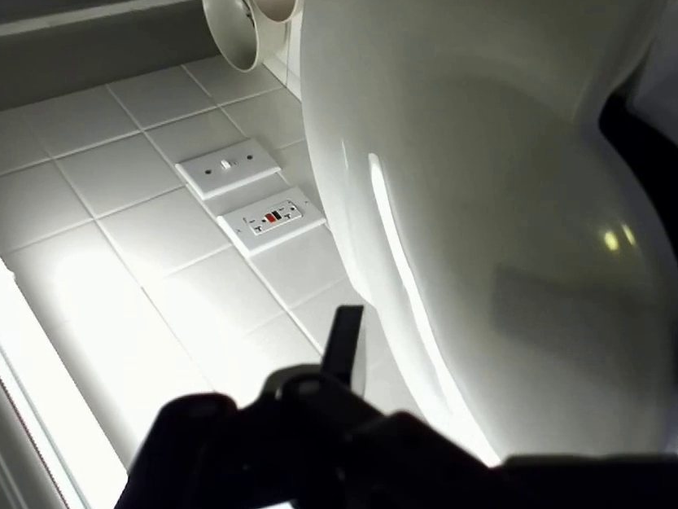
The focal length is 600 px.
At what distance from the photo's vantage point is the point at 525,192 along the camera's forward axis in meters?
0.165

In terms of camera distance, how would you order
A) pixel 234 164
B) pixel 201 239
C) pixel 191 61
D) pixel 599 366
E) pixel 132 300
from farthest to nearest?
pixel 191 61
pixel 234 164
pixel 201 239
pixel 132 300
pixel 599 366

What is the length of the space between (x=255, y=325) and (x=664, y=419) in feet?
1.825

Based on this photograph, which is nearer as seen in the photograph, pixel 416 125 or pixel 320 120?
pixel 416 125

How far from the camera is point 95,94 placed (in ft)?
2.816

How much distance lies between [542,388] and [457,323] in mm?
35

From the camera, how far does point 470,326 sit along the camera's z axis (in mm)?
193

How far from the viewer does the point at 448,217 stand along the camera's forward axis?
0.624ft

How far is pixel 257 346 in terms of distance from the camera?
0.662 meters

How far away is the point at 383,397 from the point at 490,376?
0.466 m

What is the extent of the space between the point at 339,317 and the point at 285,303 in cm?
55.3

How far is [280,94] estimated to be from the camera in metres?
0.917

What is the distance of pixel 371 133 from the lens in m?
0.219

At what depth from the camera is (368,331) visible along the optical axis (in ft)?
2.279

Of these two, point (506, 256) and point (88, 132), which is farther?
point (88, 132)

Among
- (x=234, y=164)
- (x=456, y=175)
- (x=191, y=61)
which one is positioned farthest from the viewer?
(x=191, y=61)

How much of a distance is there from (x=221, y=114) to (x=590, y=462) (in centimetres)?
83.6

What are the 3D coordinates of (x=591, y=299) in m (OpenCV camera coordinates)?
(0.069, 0.012, 0.157)

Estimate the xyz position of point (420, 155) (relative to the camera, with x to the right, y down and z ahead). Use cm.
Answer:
(2.7, -3.3, 19.6)

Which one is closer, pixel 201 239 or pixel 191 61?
pixel 201 239

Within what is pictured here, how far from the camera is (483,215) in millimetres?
179

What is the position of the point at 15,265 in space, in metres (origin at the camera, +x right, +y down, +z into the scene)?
(-0.337, 0.012, 0.679)
